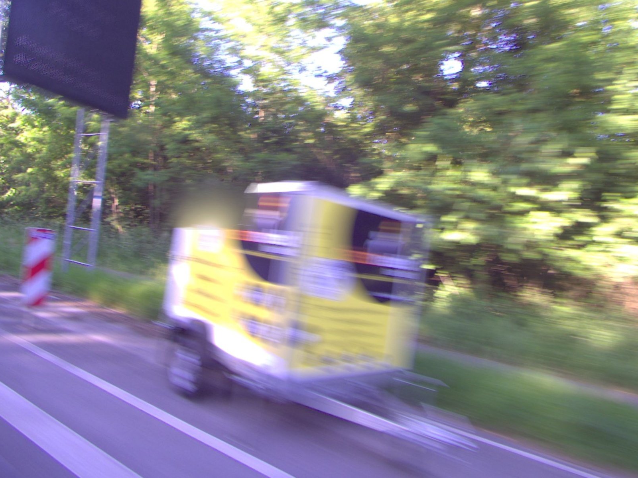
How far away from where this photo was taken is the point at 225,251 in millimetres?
3699

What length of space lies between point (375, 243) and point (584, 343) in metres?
6.83

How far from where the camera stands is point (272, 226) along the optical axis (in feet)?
10.2

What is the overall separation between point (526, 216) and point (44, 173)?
22256mm

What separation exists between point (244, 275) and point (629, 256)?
28.6 feet

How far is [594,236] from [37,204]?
27873 millimetres

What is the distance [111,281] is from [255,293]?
215 inches

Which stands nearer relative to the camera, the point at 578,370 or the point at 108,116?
the point at 578,370

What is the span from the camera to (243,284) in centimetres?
341

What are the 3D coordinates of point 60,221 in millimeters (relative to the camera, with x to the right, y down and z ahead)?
(-14216, -941, 21439)

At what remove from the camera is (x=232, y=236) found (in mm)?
3627

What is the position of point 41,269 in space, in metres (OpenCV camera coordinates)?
(-3.62, 0.38, 5.07)

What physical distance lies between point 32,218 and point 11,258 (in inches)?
642

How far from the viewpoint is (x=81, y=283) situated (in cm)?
775

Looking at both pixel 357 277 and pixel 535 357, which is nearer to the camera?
pixel 357 277

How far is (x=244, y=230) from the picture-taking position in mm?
3516

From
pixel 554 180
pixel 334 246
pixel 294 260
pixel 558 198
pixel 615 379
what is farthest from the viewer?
pixel 554 180

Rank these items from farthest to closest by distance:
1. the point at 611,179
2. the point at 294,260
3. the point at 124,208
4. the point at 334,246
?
the point at 124,208
the point at 611,179
the point at 334,246
the point at 294,260

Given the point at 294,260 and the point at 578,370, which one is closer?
the point at 294,260

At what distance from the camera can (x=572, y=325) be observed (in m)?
8.23

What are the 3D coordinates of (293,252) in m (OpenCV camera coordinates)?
(-0.19, 0.10, 2.81)

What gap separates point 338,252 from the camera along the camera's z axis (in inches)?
124

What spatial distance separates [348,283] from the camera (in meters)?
3.32
